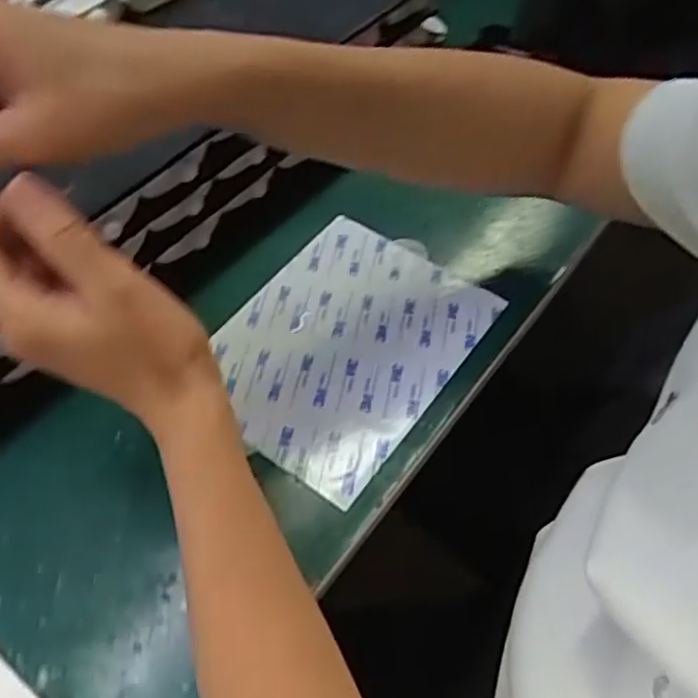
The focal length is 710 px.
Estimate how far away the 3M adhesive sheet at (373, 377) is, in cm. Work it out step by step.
Edges: (417, 250), (259, 452)
Physical size ≈ 15.7 cm
Apparent size = √((417 - 259)² + (452 - 250)²) = 256 px
Distance = focal length × physical size / apparent size = 710 × 15.7 / 256 = 43.5 cm
